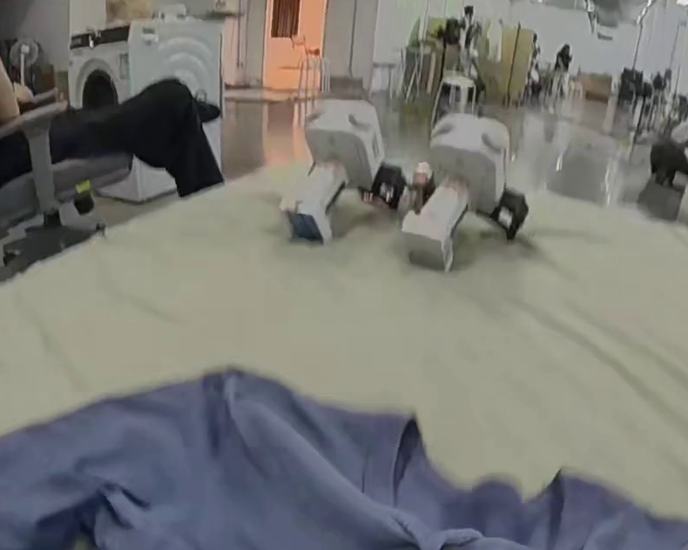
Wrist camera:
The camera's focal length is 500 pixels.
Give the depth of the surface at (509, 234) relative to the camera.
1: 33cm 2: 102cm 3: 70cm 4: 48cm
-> 3
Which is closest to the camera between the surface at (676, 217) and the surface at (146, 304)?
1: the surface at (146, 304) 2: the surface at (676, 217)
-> 1
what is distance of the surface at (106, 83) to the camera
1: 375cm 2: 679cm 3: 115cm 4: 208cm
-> 4
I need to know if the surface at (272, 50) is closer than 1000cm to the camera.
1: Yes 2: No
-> 1
